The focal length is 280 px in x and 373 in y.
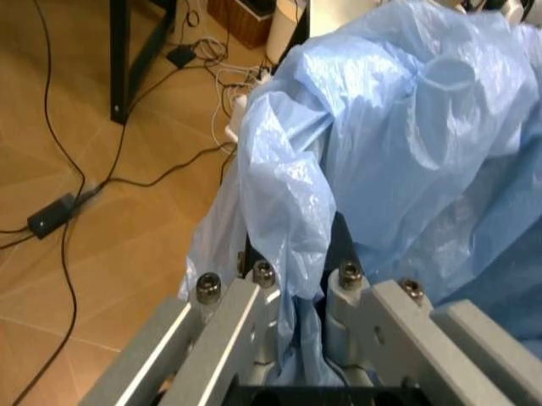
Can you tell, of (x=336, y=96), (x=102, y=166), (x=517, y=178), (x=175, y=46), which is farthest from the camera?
(x=175, y=46)

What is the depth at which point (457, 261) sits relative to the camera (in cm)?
16.6

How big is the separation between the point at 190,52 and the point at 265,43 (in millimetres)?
630

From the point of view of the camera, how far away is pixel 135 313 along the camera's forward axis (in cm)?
82.2

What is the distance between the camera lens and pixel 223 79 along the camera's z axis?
158.6 cm

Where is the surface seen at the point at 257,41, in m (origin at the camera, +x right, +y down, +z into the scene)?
(-0.089, -0.849, 1.886)

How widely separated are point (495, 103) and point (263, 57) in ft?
6.383

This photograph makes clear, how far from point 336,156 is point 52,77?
1.421 m

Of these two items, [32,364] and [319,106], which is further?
[32,364]

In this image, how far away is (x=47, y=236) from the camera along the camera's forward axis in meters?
0.827

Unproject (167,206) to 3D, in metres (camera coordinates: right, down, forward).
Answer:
(-0.391, 0.006, 1.041)

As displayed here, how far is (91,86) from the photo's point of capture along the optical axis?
118.0 centimetres

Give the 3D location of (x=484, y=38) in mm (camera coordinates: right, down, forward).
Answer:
(94, -54, 119)

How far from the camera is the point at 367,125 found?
0.120 metres

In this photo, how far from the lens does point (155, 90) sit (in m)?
1.323

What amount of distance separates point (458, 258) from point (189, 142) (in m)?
1.207

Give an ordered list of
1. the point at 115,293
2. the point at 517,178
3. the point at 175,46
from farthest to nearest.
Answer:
the point at 175,46 > the point at 115,293 > the point at 517,178

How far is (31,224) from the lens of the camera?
81.2 cm

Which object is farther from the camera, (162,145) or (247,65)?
(247,65)

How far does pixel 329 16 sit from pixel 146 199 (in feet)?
2.900

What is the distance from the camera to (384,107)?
12.0 centimetres

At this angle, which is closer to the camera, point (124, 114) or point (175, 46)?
point (124, 114)

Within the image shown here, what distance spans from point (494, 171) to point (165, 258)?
94.1cm
